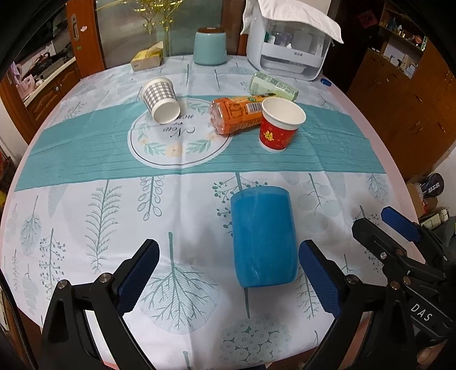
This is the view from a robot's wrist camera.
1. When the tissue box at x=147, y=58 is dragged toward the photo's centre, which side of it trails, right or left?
Left.
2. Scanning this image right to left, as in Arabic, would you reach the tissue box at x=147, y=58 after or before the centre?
After.
